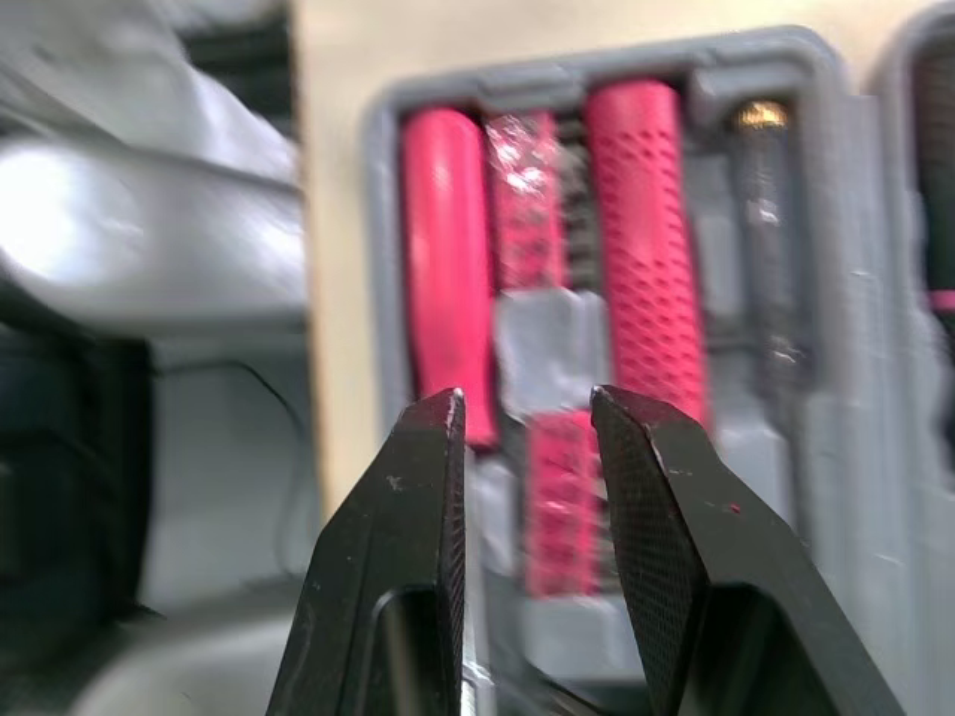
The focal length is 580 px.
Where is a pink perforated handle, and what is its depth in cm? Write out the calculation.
Position in the image: (445, 208)
Endpoints: (406, 280), (488, 276)
Span in the image = sqrt((488 - 406)^2 + (280 - 276)^2) = 82 px
True span ≈ 2.2 cm
Depth = focal length * true span / span in the image = 580 * 2.2 / 82 = 15.6 cm
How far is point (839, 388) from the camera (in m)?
0.134
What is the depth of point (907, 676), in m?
0.129
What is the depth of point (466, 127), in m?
0.151
